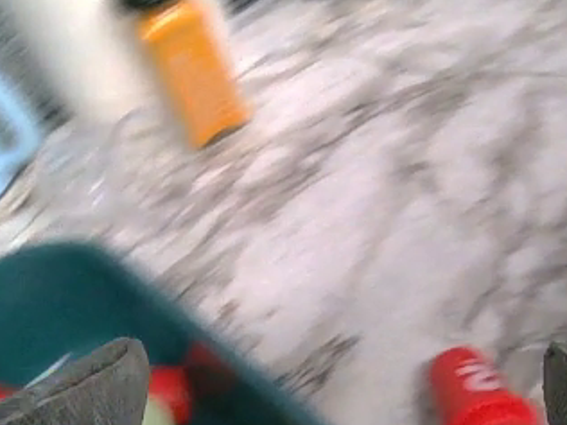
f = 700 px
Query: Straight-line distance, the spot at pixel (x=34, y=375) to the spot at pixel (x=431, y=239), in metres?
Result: 0.199 metres
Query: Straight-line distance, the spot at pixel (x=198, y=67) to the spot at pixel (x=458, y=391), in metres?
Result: 0.261 metres
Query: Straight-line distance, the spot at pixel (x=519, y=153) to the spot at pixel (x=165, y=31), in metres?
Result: 0.206 metres
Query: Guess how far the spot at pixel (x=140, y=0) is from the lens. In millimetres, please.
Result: 401 millimetres
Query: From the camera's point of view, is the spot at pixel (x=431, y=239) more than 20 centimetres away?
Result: Yes
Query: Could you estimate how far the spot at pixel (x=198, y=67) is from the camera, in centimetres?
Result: 42.5 centimetres
